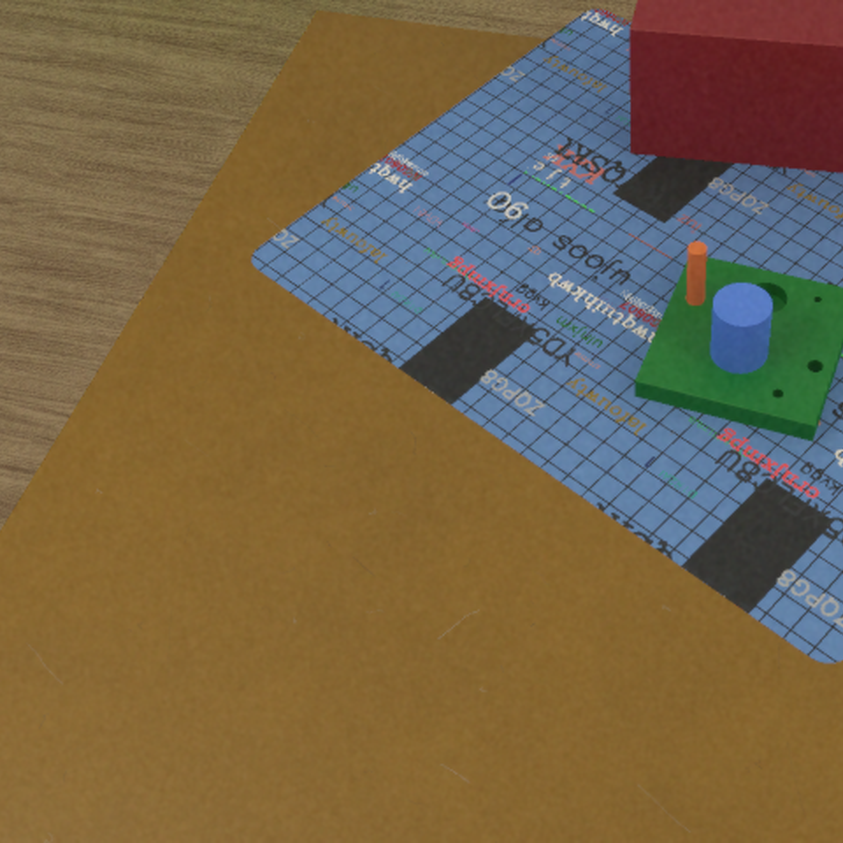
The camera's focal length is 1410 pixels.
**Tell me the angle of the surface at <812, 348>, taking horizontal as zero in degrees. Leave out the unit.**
0

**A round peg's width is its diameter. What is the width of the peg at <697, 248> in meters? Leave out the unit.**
0.01

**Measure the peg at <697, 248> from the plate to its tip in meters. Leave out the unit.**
0.04

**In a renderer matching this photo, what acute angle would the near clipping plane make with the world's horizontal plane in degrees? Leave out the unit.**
39

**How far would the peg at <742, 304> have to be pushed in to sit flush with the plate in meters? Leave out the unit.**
0.04

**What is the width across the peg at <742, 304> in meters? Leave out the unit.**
0.03

